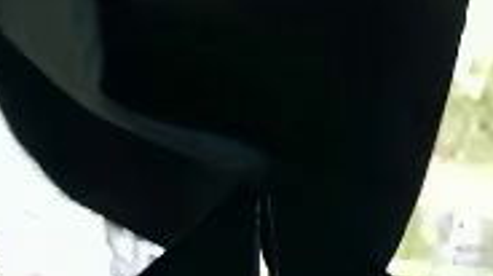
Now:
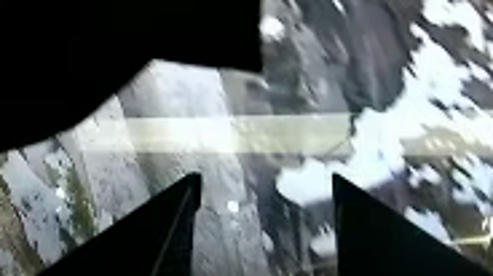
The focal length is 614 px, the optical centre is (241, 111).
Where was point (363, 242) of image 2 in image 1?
on the gripper
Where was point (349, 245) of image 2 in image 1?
on the gripper
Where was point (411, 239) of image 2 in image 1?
on the gripper
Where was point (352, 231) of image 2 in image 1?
on the gripper
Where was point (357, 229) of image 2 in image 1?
on the gripper
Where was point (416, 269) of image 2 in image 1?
on the gripper
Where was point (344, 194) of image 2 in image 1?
on the gripper
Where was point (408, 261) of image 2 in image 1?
on the gripper
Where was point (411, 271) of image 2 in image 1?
on the gripper
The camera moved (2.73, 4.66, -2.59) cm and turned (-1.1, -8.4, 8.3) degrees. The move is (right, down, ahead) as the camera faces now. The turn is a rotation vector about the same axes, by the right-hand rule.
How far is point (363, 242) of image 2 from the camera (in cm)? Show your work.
Same point in image 1: it moves with the camera, so can't triangulate
Estimated depth ≈ 15.7 cm
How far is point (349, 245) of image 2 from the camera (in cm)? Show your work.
Same point in image 1: it moves with the camera, so can't triangulate
Estimated depth ≈ 17.1 cm
